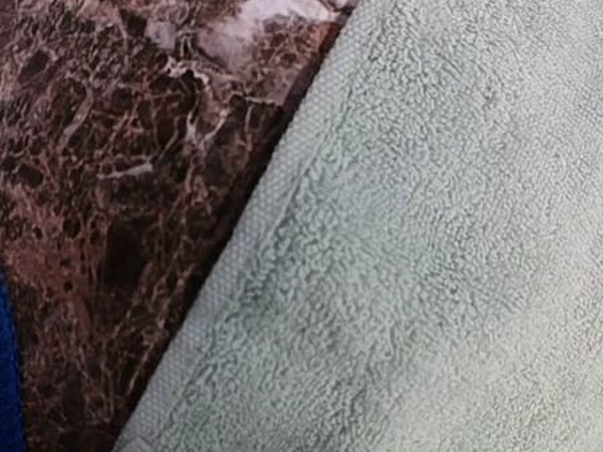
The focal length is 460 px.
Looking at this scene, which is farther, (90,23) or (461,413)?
(461,413)

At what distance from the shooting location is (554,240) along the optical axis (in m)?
0.103

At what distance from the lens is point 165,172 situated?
0.282 ft

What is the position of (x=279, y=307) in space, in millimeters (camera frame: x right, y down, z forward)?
(-4, 16, 92)

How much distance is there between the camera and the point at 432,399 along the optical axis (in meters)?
0.100

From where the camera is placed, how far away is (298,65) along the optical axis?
0.089m

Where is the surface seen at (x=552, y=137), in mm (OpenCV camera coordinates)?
(63, -22, 102)

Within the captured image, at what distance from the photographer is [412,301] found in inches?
3.82

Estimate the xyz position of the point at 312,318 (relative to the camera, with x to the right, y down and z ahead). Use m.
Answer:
(0.002, 0.019, 0.093)

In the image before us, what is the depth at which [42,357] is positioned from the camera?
0.083m

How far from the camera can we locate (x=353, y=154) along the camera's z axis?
9.3cm

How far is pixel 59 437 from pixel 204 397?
0.036m

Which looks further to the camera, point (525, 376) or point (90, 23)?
point (525, 376)

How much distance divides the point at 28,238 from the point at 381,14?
0.087m

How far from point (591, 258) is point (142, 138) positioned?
0.113m

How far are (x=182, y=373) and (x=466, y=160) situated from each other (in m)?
0.076

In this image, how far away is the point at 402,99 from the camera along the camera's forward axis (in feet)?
0.308

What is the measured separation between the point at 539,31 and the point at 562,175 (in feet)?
0.118

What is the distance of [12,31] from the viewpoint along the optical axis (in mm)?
77
